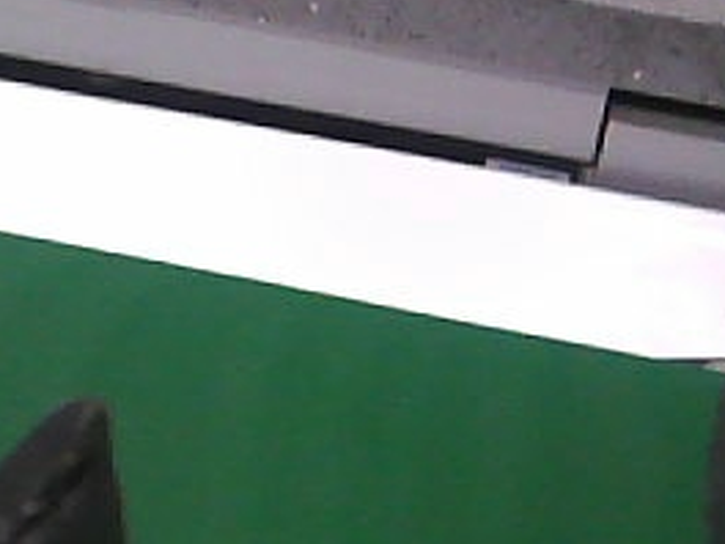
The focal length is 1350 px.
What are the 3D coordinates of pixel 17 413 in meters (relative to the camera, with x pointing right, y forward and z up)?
(-0.093, 0.378, -0.038)

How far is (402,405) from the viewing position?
1.290ft

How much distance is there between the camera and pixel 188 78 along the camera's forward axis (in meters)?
0.607

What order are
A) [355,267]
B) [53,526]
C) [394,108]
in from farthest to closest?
[394,108], [355,267], [53,526]

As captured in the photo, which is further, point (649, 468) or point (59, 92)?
point (59, 92)

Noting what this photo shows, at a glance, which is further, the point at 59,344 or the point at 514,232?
the point at 514,232

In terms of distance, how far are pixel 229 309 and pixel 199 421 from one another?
1.77 inches

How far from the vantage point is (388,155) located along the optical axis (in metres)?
0.603

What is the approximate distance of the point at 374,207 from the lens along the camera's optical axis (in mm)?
573

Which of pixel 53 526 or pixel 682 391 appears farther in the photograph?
pixel 682 391

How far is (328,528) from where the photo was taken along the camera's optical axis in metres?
0.360

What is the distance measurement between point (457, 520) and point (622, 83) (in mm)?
253

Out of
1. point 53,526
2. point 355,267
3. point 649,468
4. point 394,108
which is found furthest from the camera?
point 394,108

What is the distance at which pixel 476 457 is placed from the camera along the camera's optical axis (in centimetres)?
38.2

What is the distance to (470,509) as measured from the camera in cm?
36.8

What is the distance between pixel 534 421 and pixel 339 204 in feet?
0.658

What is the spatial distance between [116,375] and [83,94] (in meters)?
0.256

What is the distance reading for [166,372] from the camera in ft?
1.294

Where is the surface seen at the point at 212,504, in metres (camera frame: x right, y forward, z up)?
(-0.039, 0.362, -0.060)

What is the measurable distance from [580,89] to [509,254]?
8.1 cm

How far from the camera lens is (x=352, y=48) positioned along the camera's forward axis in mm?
582

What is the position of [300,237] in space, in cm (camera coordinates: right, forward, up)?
(-2.5, 55.3, 1.4)

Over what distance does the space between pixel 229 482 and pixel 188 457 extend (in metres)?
0.014
